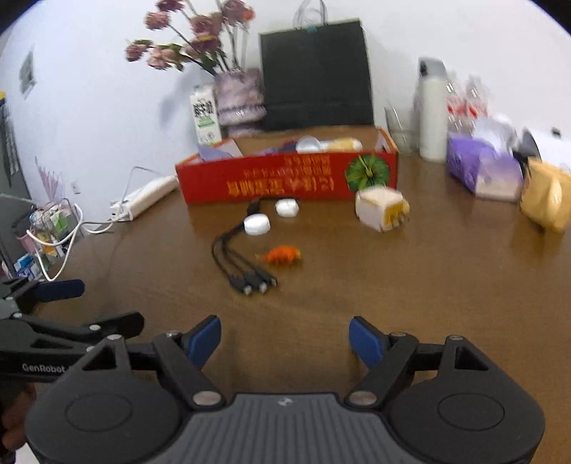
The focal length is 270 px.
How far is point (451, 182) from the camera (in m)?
0.379
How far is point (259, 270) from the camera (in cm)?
23.0
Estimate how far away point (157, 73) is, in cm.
68.2
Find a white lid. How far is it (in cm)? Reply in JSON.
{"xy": [256, 224], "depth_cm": 29.6}
